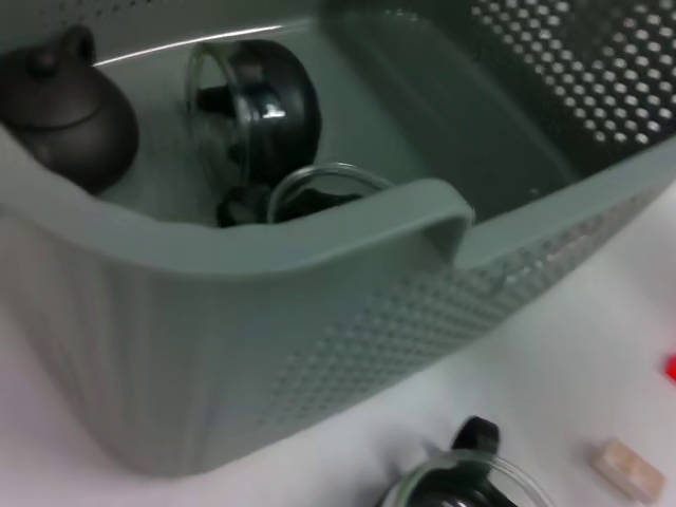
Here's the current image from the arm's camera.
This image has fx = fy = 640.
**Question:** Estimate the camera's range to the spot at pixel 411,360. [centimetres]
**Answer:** 27.0 cm

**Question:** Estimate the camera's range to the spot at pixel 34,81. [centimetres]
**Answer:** 28.7 cm

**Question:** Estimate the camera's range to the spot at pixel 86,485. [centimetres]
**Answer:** 26.0 cm

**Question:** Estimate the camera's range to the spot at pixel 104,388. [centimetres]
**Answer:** 19.8 cm

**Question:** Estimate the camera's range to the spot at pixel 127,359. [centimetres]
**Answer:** 16.8 cm

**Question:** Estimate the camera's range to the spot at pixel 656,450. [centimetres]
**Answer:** 34.0 cm

